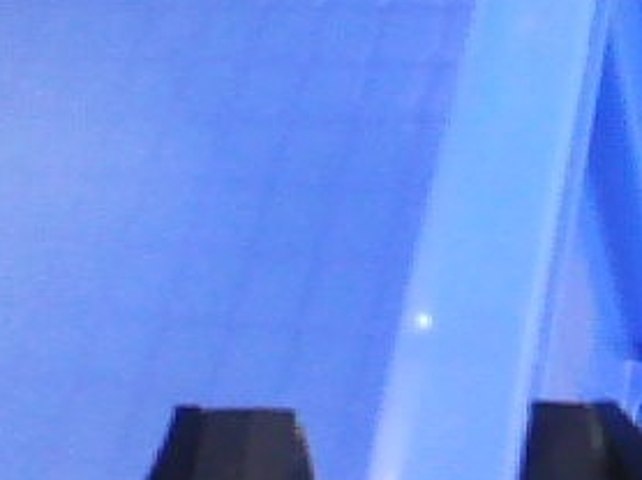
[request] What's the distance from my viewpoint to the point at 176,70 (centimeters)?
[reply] 36.7 cm from the camera.
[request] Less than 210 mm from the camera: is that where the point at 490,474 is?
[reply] yes
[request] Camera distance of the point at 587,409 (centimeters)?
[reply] Depth: 11.3 cm.
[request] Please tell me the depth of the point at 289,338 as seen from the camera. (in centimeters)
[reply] Estimated at 31.2 cm.
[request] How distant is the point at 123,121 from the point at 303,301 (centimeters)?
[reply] I get 9.6 cm.
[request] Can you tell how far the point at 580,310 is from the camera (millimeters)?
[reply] Somewhere near 244 mm.
